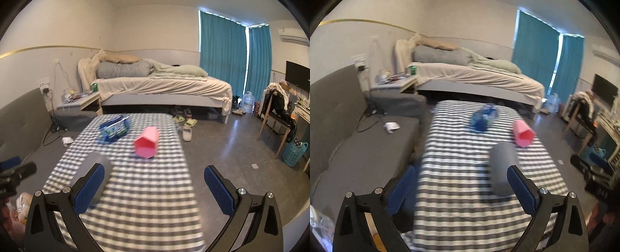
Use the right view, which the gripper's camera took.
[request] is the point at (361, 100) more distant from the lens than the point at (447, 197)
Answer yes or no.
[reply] yes
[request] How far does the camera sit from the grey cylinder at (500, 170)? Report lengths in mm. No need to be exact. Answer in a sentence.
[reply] That's 202 millimeters.
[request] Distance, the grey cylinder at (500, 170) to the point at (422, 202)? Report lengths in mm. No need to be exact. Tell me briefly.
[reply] Best guess: 159 millimeters.
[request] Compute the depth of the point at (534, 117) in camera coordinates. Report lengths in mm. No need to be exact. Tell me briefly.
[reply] Estimated at 1644 millimeters.
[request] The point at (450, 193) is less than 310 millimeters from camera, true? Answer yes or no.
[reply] yes
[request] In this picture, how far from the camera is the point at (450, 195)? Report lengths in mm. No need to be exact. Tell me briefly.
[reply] About 211 millimeters from the camera.
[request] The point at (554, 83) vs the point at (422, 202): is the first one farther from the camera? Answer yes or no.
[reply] yes
